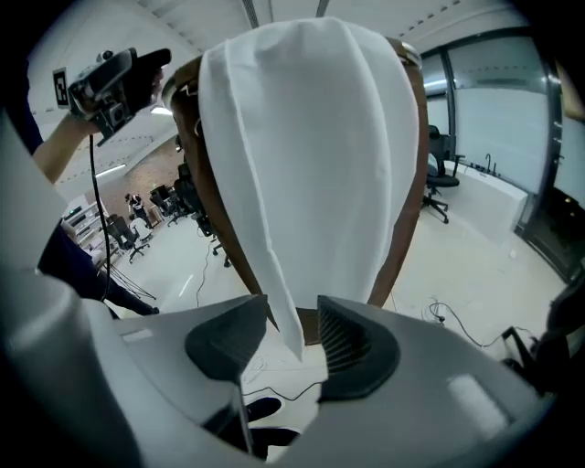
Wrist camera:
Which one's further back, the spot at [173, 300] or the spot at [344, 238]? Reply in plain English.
Of the two, the spot at [173, 300] and the spot at [344, 238], the farther is the spot at [173, 300].
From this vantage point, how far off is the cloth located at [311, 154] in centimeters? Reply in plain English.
The cloth located at [311, 154] appears at a camera distance of 12.3 centimeters.
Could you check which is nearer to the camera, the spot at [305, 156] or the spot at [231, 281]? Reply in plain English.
Between the spot at [305, 156] and the spot at [231, 281], the lens is nearest to the spot at [305, 156].
